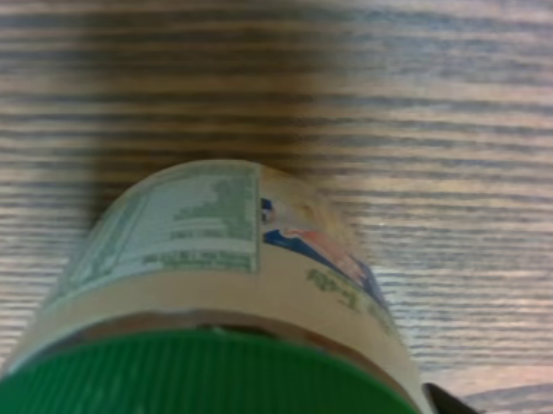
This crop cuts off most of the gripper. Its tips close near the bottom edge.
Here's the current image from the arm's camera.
Please report the left/right offset of the green-lidded jar near (x=208, y=375) from the gripper.
left 3 millimetres
Please report the left/right offset of the green cap from the gripper.
left 6 millimetres
Operator here: in the gripper camera, should I jog up or down to aim at the green-lidded jar near (x=208, y=375)?
[1] down [2] up
2
